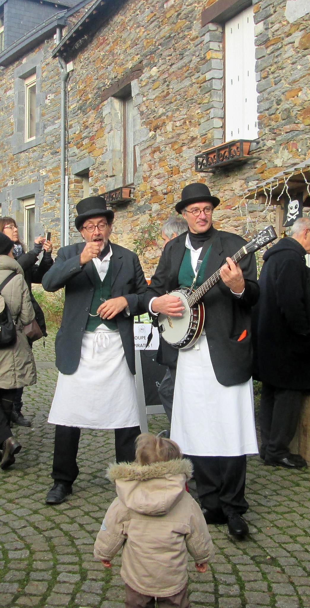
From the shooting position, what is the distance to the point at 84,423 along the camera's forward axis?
150 inches

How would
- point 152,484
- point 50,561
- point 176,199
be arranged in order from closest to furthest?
point 152,484
point 50,561
point 176,199

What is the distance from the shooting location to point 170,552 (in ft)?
7.05

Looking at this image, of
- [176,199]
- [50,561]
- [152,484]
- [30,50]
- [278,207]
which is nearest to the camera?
[152,484]

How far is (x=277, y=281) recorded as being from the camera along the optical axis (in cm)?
462

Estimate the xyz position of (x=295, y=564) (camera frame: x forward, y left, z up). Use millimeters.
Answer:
(3150, -737, -1366)

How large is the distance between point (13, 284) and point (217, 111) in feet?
17.4

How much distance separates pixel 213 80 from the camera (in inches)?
349

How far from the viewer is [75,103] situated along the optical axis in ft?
44.5

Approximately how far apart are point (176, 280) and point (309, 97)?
4.57 metres

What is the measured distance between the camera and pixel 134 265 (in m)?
4.09

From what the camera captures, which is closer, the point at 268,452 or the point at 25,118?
the point at 268,452

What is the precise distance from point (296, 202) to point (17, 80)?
1324 cm

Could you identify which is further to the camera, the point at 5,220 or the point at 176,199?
the point at 176,199

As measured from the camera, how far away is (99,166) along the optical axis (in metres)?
12.6

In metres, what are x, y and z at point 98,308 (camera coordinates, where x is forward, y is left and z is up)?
(3.81, 0.36, -0.03)

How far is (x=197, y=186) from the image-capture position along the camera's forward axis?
3578 millimetres

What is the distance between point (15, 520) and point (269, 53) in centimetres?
659

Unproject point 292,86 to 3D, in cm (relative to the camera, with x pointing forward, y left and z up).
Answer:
(747, -172, 271)

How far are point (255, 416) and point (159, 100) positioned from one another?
20.6ft

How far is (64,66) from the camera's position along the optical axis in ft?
45.2

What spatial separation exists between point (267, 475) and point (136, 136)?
7.88m
